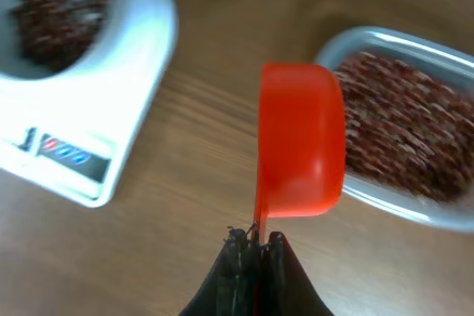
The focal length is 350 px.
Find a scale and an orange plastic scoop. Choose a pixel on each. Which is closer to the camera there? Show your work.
Scale: pixel (48, 124), depth ≈ 30.7 cm
Orange plastic scoop: pixel (300, 101), depth ≈ 11.8 cm
Comparison: 11.8 < 30.7
Closer to the camera: orange plastic scoop
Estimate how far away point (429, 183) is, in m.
0.277
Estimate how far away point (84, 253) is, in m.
0.321
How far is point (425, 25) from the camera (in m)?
0.319
